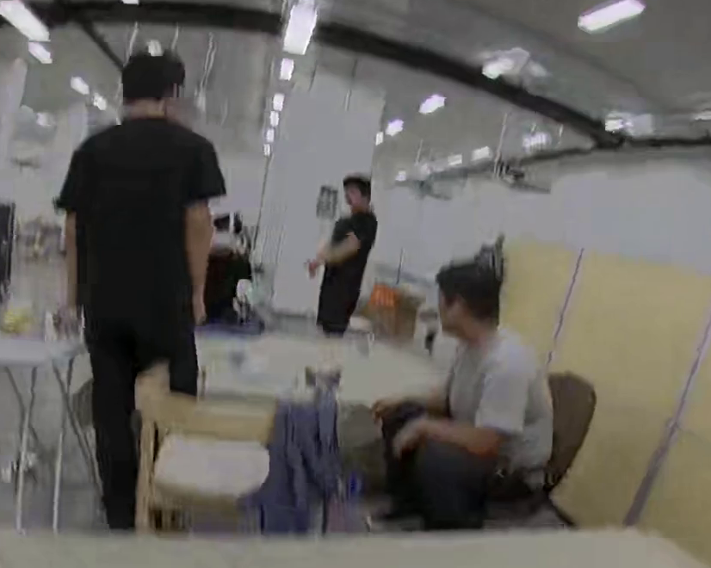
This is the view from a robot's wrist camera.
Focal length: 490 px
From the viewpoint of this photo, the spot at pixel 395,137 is 8.2 meters away.
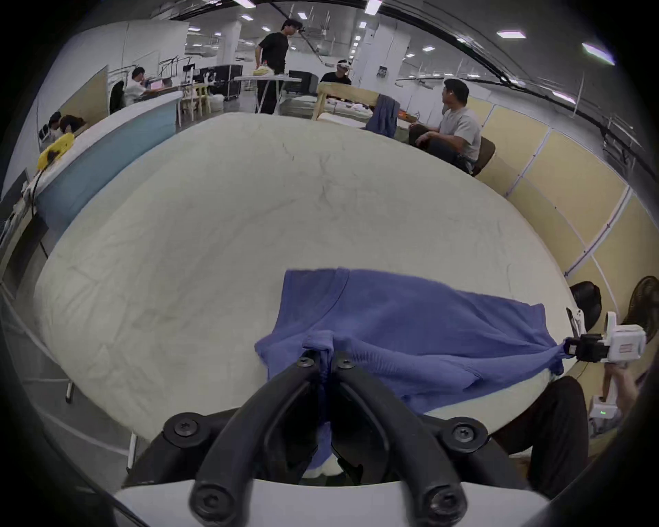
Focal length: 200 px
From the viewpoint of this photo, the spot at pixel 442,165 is 0.8 meters away.
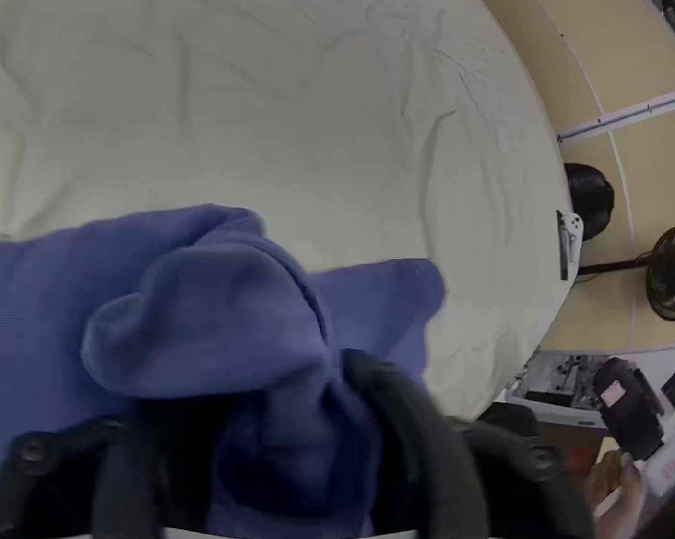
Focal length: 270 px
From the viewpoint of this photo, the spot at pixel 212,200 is 0.1 meters away.
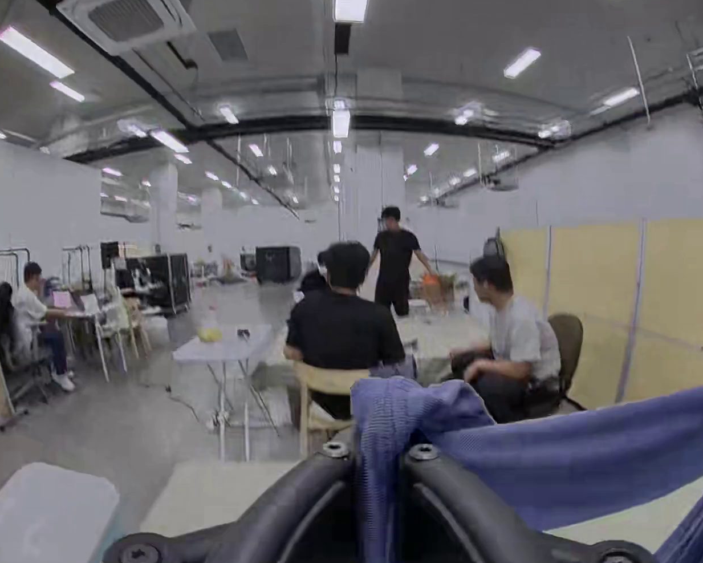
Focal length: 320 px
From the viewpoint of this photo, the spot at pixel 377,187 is 6.6 meters away.
